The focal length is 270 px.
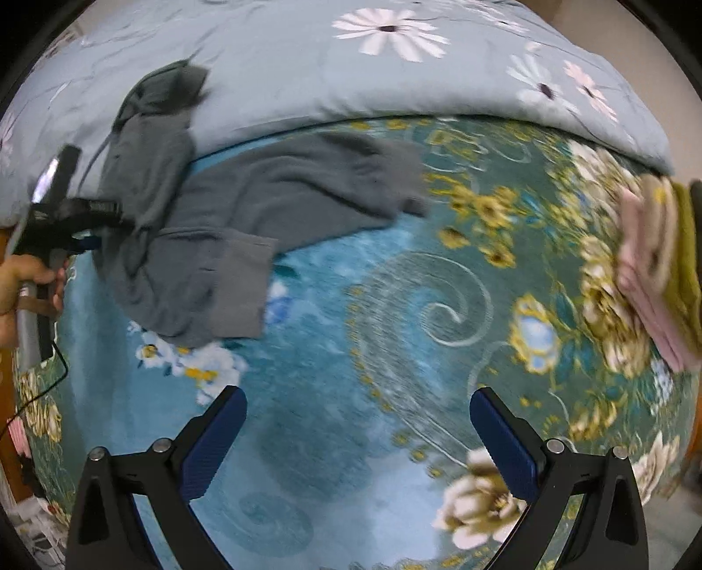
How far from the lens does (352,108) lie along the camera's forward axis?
31.1 centimetres

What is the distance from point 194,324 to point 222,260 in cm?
7.7

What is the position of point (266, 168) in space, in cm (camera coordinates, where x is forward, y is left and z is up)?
(30.1, 10.5, 15.9)

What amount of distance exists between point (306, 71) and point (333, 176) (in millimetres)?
182

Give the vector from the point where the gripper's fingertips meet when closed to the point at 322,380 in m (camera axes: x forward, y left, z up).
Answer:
(0.128, 0.030, -0.043)

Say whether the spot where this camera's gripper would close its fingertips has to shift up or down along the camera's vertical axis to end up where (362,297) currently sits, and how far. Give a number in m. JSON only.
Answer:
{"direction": "up", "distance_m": 0.037}

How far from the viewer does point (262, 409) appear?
0.25 m

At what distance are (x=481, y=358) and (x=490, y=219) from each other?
0.534ft

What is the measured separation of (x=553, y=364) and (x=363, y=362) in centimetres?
22.3

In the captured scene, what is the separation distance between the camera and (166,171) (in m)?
0.30

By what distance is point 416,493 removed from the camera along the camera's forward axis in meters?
0.23

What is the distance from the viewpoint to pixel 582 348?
0.25 m

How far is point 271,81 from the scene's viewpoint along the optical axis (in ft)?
0.94

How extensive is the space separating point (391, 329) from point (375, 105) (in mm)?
295

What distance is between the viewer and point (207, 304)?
26.9 cm

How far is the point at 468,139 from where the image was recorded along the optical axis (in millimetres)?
315

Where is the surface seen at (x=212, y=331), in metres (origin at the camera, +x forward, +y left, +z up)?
(0.263, 0.147, -0.035)

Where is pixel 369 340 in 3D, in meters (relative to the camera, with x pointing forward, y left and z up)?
(0.265, -0.017, -0.041)

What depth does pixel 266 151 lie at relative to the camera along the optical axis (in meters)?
0.31

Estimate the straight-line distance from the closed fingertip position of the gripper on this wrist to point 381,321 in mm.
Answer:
143

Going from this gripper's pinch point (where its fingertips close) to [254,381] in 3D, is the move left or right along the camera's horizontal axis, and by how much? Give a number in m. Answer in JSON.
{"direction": "left", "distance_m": 0.099}

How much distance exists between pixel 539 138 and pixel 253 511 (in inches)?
25.88
